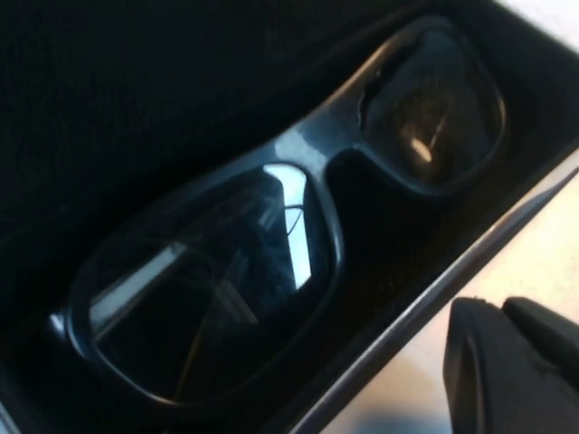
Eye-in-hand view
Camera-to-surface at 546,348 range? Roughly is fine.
90 mm.
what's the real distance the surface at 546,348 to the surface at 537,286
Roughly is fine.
71 mm.
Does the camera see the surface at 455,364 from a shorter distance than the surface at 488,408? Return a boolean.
False
